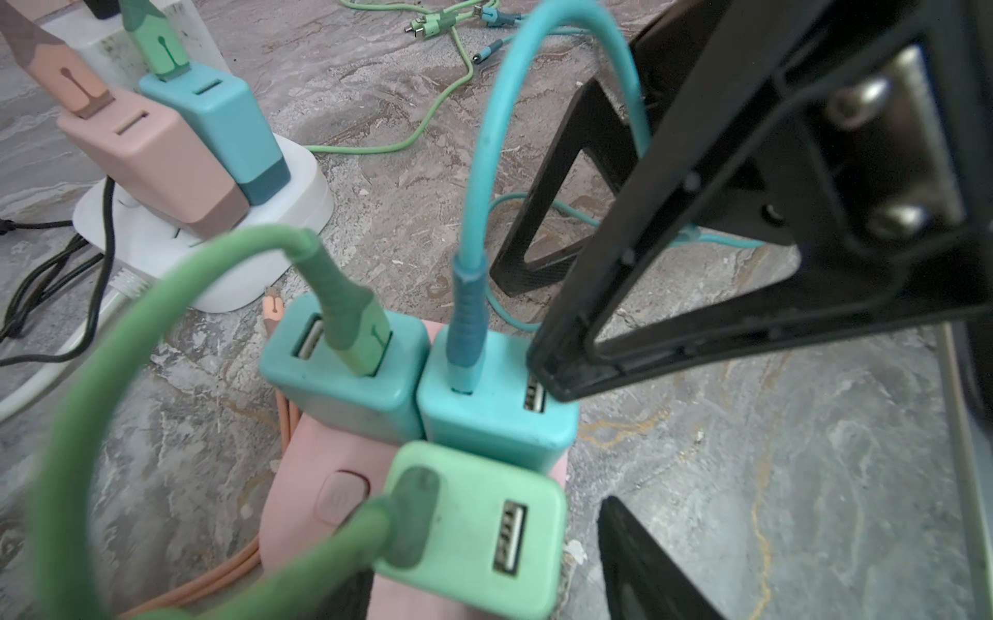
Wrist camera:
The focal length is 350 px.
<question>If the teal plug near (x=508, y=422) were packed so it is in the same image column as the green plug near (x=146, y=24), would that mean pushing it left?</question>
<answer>yes</answer>
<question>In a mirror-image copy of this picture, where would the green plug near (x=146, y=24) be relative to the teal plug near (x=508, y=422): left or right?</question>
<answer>right</answer>
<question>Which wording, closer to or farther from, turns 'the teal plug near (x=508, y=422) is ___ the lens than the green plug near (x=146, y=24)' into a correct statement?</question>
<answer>closer to</answer>
